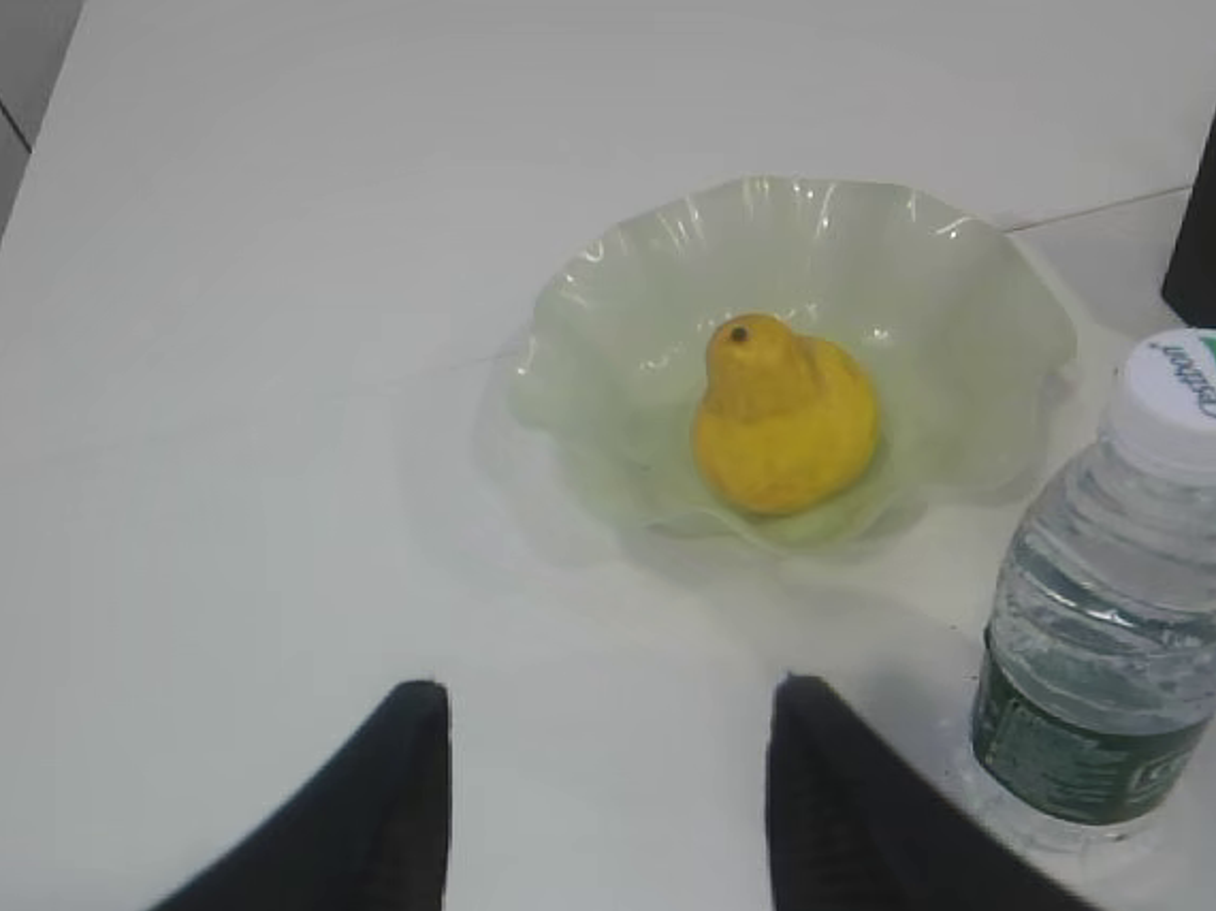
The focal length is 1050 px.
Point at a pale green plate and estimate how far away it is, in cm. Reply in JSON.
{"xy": [609, 344], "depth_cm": 48.2}
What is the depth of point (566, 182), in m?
0.62
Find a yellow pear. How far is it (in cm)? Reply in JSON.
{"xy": [784, 414], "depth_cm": 39.1}
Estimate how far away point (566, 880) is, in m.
0.35
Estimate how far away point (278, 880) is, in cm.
7.8
